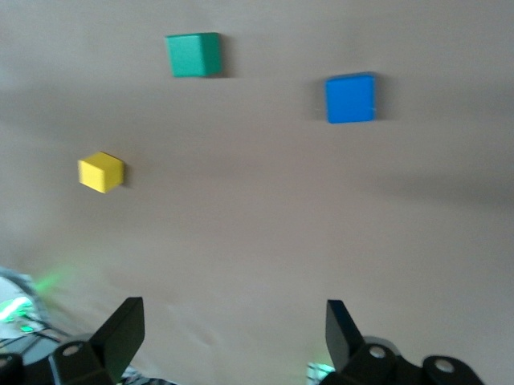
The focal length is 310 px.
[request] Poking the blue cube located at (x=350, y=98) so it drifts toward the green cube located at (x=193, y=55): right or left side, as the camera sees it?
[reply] right
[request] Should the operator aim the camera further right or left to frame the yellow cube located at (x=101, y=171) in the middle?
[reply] left
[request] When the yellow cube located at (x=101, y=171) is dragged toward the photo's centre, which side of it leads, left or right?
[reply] right
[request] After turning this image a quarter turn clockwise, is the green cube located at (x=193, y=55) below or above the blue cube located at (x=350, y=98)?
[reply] above
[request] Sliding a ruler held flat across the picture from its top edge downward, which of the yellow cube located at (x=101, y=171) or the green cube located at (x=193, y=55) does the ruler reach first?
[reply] the green cube
